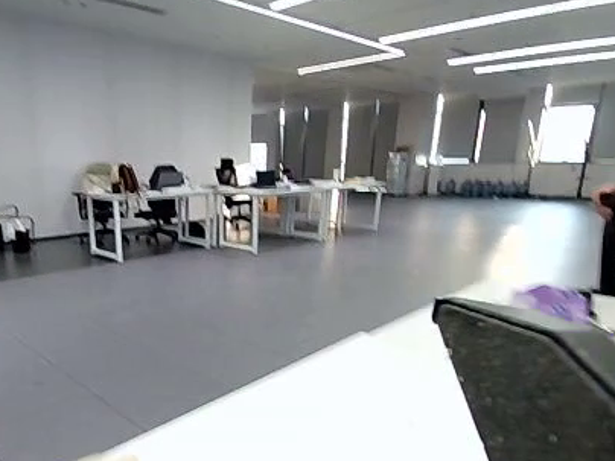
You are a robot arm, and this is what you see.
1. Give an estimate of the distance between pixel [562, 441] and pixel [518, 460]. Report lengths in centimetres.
About 1.1 centimetres, straight-line.
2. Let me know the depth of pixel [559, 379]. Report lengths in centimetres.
Roughly 6.5 centimetres.
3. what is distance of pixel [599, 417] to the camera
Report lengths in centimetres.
It's 5.8 centimetres away.
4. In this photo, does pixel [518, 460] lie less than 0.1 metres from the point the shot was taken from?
Yep.
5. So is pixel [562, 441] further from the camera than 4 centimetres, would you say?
Yep.
